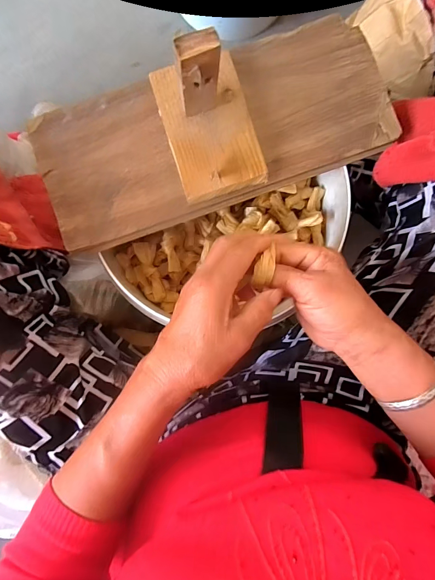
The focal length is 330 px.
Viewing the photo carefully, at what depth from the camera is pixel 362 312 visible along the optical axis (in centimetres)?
25.8

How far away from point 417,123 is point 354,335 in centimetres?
27.8

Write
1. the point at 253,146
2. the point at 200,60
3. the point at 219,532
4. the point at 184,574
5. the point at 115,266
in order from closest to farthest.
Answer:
the point at 184,574
the point at 219,532
the point at 200,60
the point at 253,146
the point at 115,266

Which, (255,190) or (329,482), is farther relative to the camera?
(255,190)

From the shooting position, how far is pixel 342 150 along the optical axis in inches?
14.45

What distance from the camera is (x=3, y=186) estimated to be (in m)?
0.433

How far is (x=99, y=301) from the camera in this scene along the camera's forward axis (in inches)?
17.60

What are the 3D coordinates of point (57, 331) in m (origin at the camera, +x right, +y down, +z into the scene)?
(-0.179, 0.047, 0.371)

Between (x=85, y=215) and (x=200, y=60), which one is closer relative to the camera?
(x=200, y=60)

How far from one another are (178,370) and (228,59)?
1.071ft

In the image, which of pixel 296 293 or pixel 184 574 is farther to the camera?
pixel 296 293

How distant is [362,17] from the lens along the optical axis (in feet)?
1.991

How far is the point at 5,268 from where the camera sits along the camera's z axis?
0.354 m

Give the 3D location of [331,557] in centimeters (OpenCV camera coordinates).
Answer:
(6.7, 15.7, 19.4)

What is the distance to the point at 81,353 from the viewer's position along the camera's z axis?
36.9cm

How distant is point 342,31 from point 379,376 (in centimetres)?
37.5

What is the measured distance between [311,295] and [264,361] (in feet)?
0.540

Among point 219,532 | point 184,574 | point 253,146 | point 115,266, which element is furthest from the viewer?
point 115,266

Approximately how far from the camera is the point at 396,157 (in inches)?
13.69

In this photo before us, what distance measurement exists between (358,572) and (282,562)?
0.043 metres

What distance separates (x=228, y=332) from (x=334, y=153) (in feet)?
0.820

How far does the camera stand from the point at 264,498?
0.780 feet

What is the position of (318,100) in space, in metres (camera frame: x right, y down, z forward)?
(0.112, -0.211, 0.370)
